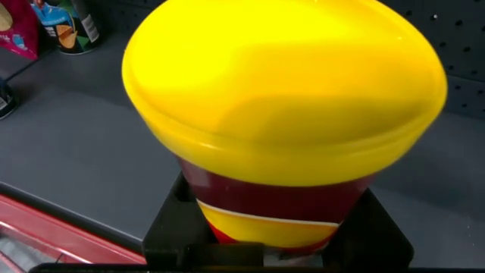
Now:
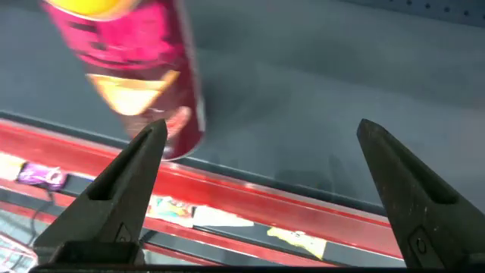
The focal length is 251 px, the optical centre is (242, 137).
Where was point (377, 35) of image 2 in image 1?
[460, 146]
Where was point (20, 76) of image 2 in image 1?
[106, 177]
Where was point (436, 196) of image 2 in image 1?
on the gripper
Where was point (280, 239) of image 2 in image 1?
out of view
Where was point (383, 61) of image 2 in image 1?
[474, 181]
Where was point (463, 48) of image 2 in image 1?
out of view
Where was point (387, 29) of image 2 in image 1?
[471, 140]
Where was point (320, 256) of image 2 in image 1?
out of view
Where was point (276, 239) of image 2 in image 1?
out of view
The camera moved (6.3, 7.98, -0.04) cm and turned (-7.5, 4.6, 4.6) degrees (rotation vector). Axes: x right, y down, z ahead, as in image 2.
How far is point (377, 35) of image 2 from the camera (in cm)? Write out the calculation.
Match in image 1: (460, 146)
Lens distortion: small
Without the rotation = (460, 146) rotated by (7.5, -4.6, -4.6) degrees = (427, 98)
Shift in y = 98 − 35 = 63 px
Pixels from centre = 98 − 137 = -39 px
Depth = (focal length × move down − pixels from centre × move ahead) / shift = (251 × 7.98 − (-39) × (-0.04)) / 63 = (2002.98 − 1.56) / 63 = 2001.42 / 63 = 31.8 cm
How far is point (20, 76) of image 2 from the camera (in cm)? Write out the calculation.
Match in image 1: (106, 177)
Lens distortion: small
Without the rotation = (106, 177) rotated by (7.5, -4.6, -4.6) degrees = (84, 157)
Shift in y = 157 − 76 = 81 px
Pixels from centre = 157 − 137 = 20 px
Depth = (focal length × move down − pixels from centre × move ahead) / shift = (251 × 7.98 − 20 × (-0.04)) / 81 = (2002.98 − (-0.8)) / 81 = 2003.78 / 81 = 24.7 cm
